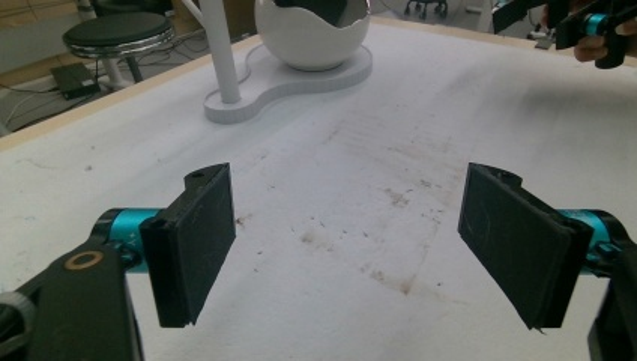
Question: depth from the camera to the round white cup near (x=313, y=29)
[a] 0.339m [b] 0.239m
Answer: a

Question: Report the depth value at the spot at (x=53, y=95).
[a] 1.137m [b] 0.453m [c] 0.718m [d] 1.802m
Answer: d

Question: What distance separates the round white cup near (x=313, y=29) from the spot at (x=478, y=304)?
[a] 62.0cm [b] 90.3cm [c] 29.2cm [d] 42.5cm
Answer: c

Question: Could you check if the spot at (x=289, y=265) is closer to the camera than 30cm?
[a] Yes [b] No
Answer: a

